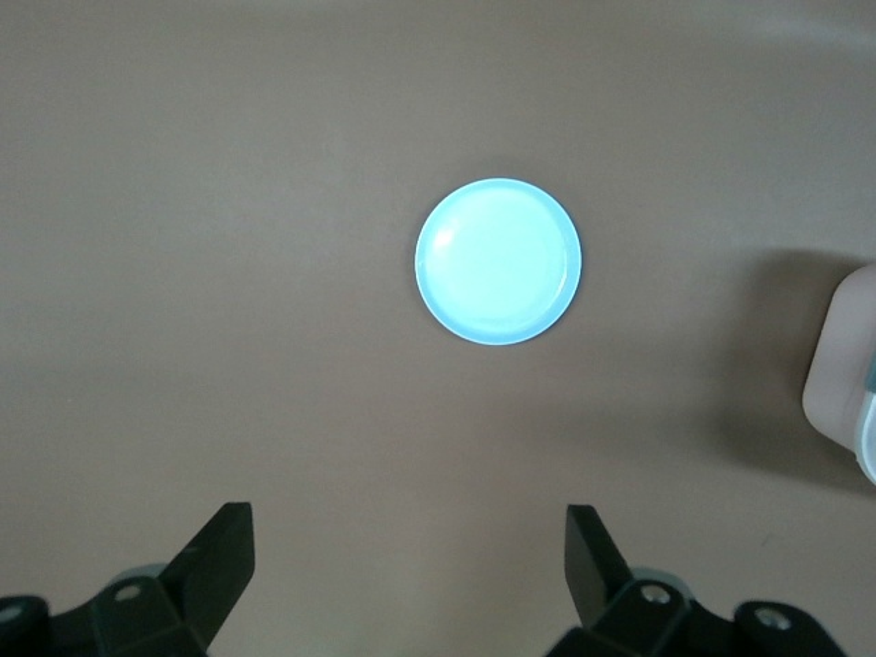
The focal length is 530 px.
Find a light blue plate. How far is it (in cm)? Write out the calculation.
Pixel: (497, 263)
Endpoints: (415, 261), (581, 261)
Size in the image = 581 - 415 = 166 px
True size ≈ 18.6 cm
Distance from the camera = focal length · true size / size in the image = 530 · 18.6 / 166 = 59.4 cm
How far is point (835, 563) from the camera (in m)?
0.62
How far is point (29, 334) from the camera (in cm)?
67.4
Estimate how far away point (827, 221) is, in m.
0.58
